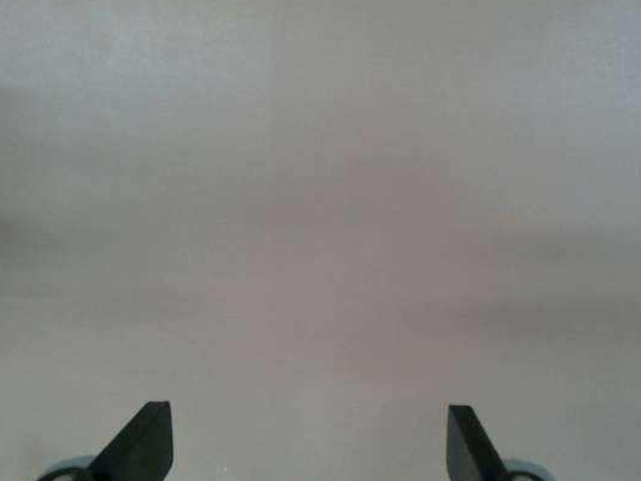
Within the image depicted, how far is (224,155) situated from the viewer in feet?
1.797

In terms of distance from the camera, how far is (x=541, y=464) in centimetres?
61.0

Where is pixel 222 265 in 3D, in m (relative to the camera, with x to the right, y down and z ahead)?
(-0.119, 0.031, 0.580)

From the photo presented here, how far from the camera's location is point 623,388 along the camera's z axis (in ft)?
1.885

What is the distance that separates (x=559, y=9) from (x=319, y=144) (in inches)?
11.52

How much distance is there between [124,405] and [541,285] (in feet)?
1.848

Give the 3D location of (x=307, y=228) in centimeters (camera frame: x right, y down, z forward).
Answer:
(-1.5, -1.4, 56.0)

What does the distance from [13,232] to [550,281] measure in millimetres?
658

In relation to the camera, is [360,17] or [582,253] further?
[582,253]

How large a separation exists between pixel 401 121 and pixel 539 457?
1.571 ft

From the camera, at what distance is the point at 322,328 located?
1.933 ft

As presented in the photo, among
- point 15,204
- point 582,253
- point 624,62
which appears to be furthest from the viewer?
point 15,204

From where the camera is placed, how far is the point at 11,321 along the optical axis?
62.2cm

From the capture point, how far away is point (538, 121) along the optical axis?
50.9 cm

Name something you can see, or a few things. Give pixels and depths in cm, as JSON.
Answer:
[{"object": "counter", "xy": [343, 195], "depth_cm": 54.7}]

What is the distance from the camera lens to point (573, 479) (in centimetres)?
61.1

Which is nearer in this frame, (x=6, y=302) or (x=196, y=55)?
(x=196, y=55)

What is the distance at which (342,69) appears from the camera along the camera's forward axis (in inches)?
20.24
